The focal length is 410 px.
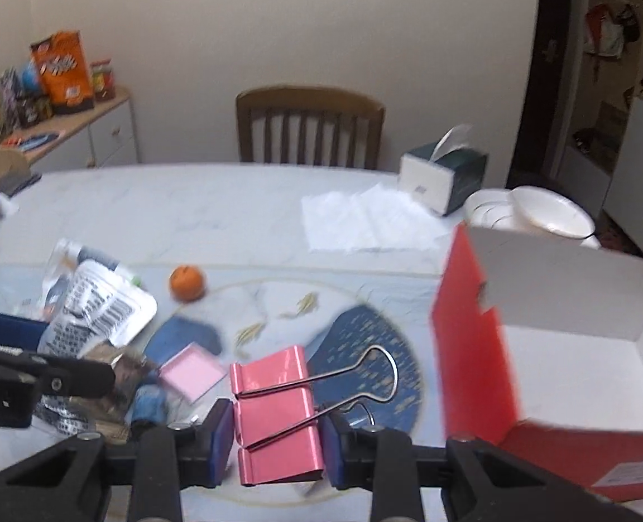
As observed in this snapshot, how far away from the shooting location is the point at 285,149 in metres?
1.32

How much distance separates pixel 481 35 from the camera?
1.11 m

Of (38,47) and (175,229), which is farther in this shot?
(38,47)

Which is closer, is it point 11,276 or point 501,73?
point 11,276

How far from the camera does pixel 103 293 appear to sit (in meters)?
0.19

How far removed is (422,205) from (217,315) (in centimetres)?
35.6

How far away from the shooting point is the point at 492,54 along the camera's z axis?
114.3 cm

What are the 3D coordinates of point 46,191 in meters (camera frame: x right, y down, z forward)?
(-0.493, -0.144, 0.633)

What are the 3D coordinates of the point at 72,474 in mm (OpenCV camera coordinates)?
(-47, 40, 61)

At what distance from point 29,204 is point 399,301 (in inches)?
24.35

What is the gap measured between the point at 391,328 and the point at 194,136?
1133mm

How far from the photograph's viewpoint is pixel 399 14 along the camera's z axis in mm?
1092

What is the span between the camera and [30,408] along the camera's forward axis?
0.11 metres

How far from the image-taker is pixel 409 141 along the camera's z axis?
52.19 inches

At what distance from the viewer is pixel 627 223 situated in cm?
201.7

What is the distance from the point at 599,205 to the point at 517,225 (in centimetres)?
248.3

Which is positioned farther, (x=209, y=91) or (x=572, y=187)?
(x=572, y=187)

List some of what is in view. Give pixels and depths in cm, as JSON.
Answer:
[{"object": "small orange", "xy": [186, 283], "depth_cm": 39.5}, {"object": "open red cardboard box", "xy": [470, 356], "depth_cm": 27.6}, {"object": "pink metal binder clip", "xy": [276, 417], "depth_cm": 13.3}]
